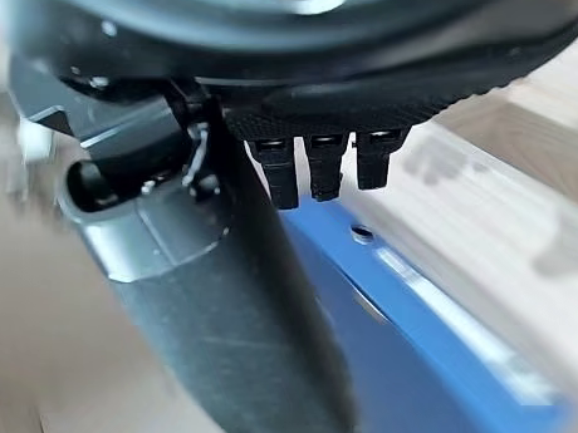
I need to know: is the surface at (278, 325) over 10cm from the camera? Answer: No.
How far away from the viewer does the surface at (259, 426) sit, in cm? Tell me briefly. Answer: 7.4cm, roughly.
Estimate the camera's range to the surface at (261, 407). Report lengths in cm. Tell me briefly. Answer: Somewhere near 7.1cm.
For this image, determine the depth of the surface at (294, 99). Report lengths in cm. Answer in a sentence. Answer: It's roughly 6.2cm from the lens.
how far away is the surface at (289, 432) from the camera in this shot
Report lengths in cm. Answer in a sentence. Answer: I'd estimate 7.6cm.
